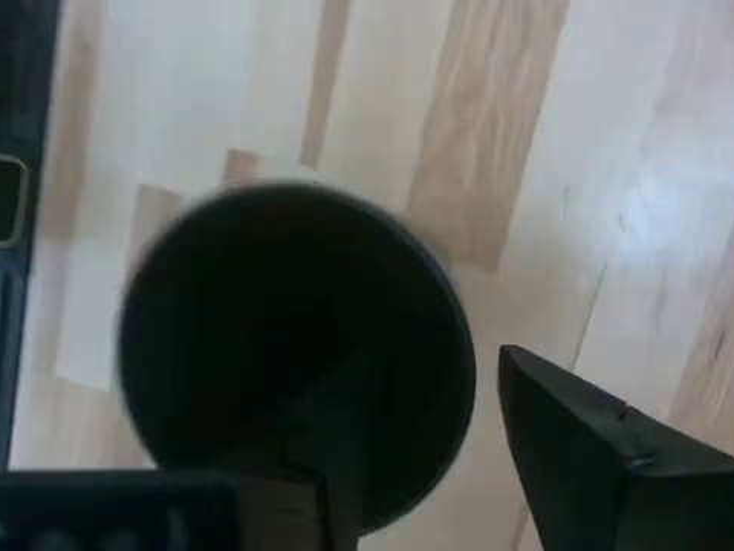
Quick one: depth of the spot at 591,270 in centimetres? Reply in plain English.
Roughly 20.8 cm.
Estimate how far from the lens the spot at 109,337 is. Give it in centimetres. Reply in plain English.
It's 26.0 cm away.
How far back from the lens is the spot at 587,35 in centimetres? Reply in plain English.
About 19.8 cm from the camera.
